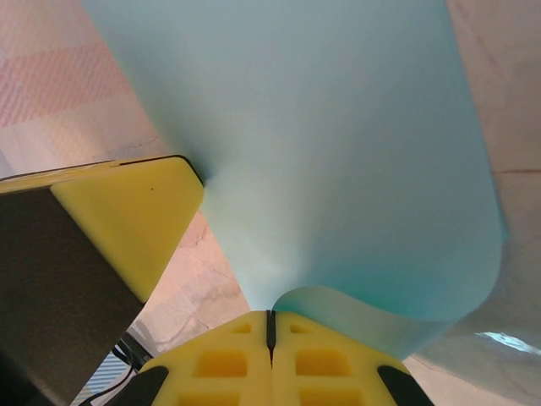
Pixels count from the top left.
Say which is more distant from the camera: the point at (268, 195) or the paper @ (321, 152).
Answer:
The point at (268, 195) lies farther out.
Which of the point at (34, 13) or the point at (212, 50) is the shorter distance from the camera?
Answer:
The point at (212, 50) is closer.
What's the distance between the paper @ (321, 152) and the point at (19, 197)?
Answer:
It comes to 6.6 cm.
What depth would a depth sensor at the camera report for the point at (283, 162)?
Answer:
The camera is 8.4 cm from the point at (283, 162).
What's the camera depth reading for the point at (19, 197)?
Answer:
7.1 cm or so.
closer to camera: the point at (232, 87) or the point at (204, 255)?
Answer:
The closer one is the point at (232, 87).
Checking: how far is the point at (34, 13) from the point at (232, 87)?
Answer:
Estimated: 12.7 cm.
